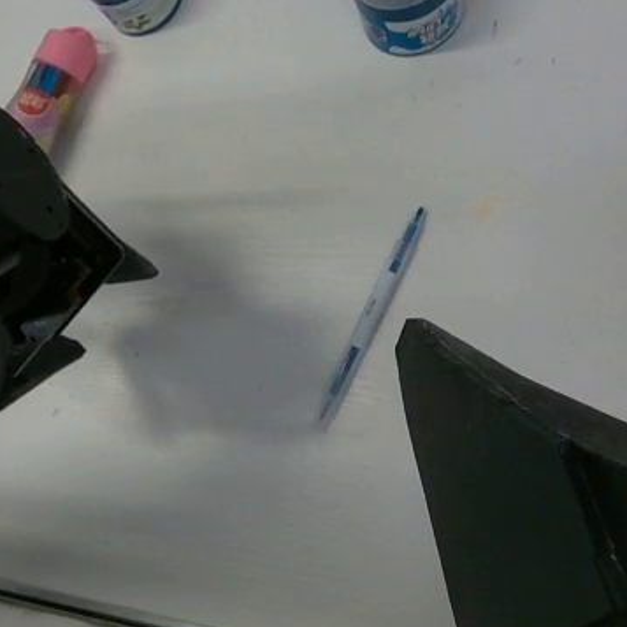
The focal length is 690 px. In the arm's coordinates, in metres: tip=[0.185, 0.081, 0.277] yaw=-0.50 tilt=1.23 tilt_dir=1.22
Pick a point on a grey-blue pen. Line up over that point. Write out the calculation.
Grey-blue pen: at (378, 302)
Going straight down, the gripper lands at: (404, 424)
Gap right in the picture ≈ -0.009 m
Gap up in the picture ≈ 0.069 m
Picture right, in the arm's axes = (cos(yaw), sin(yaw)) = (cos(-0.50), sin(-0.50)) = (0.878, -0.479)
Picture up, in the arm's axes = (-sin(yaw), cos(yaw)) = (0.479, 0.878)
Move = gap right × picture right + gap up × picture up = -0.009 × (0.878, -0.479) + 0.069 × (0.479, 0.878) = (0.025, 0.065) m
Target = tip + move = (0.185, 0.081) + (0.025, 0.065) = (0.210, 0.146) m
Length of the move = √(0.025² + 0.065²) = 0.070 m
Lined up to begin with (within 0.02 m)? 0.070 ≥ 0.02, so no
